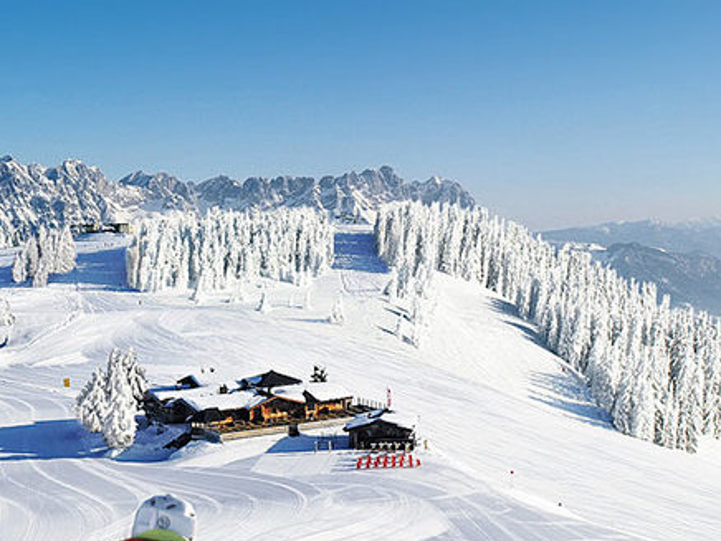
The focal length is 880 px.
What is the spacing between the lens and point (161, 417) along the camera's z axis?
62661 mm

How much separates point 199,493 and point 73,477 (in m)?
8.88

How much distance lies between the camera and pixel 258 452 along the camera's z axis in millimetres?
56834

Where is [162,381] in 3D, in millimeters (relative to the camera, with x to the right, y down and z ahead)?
(-16753, 10001, 74364)

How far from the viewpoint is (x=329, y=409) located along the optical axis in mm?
64940

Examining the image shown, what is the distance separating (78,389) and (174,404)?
19.0 metres

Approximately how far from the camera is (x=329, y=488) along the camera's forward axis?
46.3 meters

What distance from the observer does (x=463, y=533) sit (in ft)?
128

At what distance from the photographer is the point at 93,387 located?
61.2m

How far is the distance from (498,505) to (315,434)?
2002cm

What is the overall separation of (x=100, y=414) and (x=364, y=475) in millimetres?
21358

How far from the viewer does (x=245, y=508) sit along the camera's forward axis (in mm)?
42864

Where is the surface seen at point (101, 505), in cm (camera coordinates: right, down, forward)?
(-1281, 1196, 4297)

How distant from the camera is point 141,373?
7153 centimetres

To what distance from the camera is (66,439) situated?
61.7m

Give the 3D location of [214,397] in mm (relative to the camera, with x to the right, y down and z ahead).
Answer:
(-10265, 9433, 61350)
